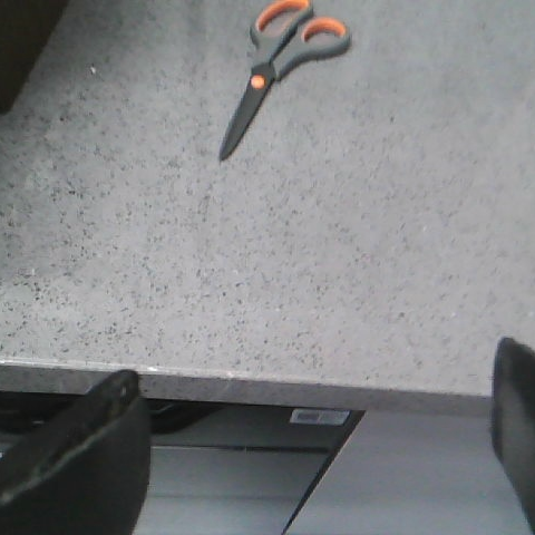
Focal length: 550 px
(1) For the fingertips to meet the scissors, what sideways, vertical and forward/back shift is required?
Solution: 31 mm to the left; 67 mm up; 361 mm forward
